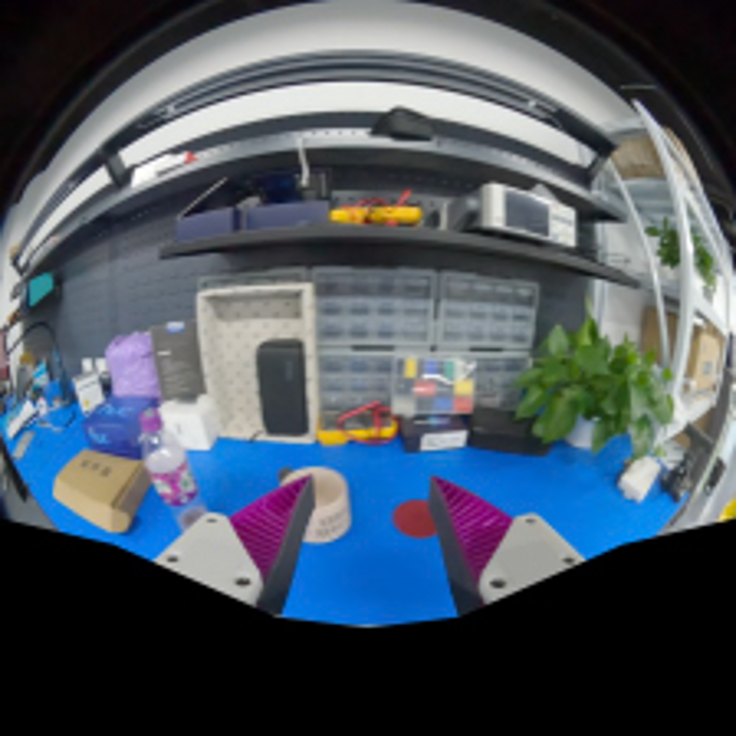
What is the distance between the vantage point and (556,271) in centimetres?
76.8

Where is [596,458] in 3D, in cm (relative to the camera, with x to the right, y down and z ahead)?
(56.1, 22.6, 50.9)

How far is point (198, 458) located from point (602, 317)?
1347 millimetres

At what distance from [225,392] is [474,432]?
1.941 feet

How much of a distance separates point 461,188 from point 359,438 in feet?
2.40

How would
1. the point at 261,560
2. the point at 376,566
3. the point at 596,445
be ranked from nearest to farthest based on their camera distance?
the point at 261,560 → the point at 376,566 → the point at 596,445

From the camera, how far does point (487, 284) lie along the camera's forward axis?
620mm

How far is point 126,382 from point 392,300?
0.74 meters

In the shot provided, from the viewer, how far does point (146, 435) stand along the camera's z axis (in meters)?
0.25

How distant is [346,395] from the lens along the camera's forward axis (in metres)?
0.70

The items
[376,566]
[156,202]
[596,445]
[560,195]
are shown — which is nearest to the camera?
[376,566]

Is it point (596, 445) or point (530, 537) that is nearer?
point (530, 537)

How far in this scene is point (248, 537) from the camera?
89 mm

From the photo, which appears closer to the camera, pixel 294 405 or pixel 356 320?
pixel 294 405

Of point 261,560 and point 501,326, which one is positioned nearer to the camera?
point 261,560

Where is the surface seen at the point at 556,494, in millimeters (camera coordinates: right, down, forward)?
(369, 251, 431)

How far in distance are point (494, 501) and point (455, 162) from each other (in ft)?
2.36

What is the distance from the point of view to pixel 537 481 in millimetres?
480

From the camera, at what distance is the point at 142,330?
77.3cm

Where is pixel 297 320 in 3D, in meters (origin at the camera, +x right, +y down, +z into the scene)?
(-0.157, -0.102, 0.612)

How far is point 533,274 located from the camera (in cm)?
77.2

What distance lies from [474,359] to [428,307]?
16.4 cm

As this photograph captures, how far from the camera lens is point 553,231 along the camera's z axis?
1.347ft
